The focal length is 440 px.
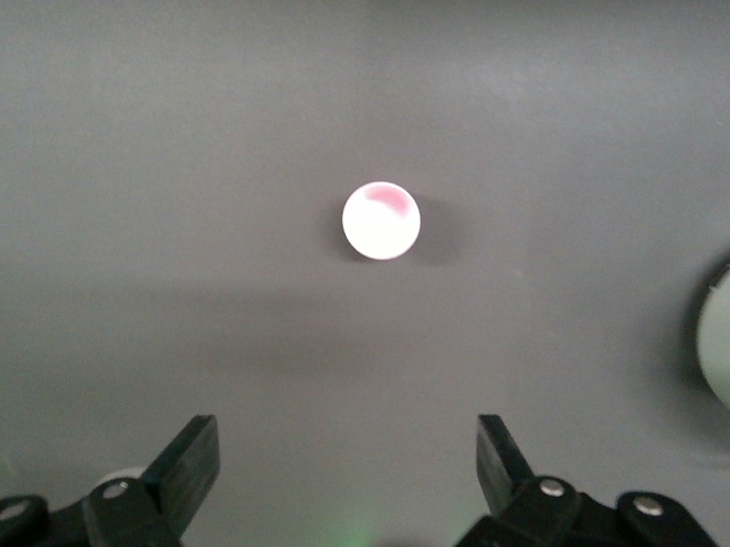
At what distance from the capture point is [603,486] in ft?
1.916

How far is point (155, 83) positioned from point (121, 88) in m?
0.043

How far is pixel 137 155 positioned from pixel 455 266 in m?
0.407

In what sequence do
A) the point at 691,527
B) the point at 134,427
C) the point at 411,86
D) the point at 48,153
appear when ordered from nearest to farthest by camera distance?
the point at 691,527
the point at 411,86
the point at 48,153
the point at 134,427

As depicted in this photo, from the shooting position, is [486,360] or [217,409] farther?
[217,409]

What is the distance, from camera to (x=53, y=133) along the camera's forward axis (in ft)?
1.743

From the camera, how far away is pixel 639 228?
1.656 feet

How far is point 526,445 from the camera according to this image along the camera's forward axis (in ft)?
1.900

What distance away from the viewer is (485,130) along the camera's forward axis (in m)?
0.493

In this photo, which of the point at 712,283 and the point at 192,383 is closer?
the point at 712,283

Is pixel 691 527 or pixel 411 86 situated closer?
pixel 691 527

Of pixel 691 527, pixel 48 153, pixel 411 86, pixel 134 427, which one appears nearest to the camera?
pixel 691 527

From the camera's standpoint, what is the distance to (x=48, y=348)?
23.64 inches

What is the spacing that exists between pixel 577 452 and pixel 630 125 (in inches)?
16.14

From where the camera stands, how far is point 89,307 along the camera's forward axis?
0.582 meters

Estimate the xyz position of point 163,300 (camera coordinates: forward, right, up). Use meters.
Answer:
(0.571, -0.265, -0.033)

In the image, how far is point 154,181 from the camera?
53.5 cm

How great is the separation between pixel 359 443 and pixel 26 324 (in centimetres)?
48.1

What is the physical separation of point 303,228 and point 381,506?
15.91 inches

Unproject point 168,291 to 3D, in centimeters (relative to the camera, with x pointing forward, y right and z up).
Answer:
(56.7, -25.8, -2.1)

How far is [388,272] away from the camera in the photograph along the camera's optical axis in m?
0.540

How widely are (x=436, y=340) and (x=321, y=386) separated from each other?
6.45 inches

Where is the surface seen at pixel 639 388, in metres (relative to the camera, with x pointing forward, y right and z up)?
(0.549, 0.341, -0.142)
